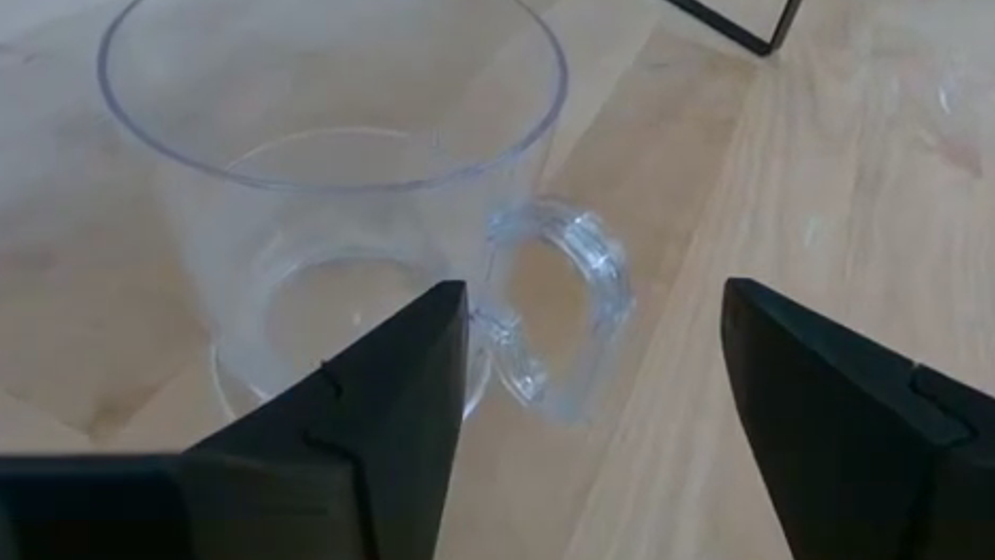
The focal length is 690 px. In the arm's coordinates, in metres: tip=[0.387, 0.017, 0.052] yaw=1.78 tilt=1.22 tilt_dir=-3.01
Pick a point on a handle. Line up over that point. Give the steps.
Handle: at (556, 389)
Going straight down, the gripper lands at: (530, 493)
Offset right in the picture ≈ 0.005 m
Offset up in the picture ≈ 0.023 m
Picture right, in the arm's axes = (cos(yaw), sin(yaw)) = (cos(1.78), sin(1.78)) = (-0.208, 0.978)
Picture up, in the arm's axes = (-sin(yaw), cos(yaw)) = (-0.978, -0.208)
Move = offset right × picture right + offset up × picture up = 0.005 × (-0.208, 0.978) + 0.023 × (-0.978, -0.208) = (-0.024, 0.000) m
Goal = tip + move = (0.387, 0.017) + (-0.024, 0.000) = (0.363, 0.017) m
Length of the move = √((-0.024)² + 0.000²) = 0.024 m
Lined up before the move (within 0.02 m)? 0.024 ≥ 0.02, so no
